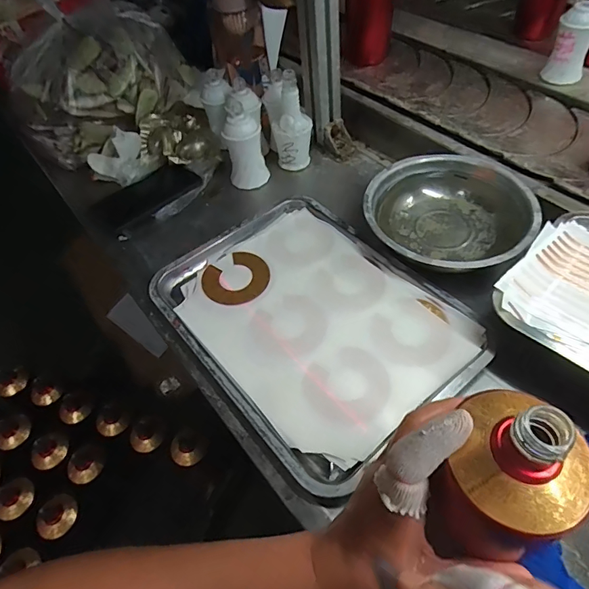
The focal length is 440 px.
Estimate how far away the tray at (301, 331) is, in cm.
49.7
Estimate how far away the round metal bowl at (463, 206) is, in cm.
54.6
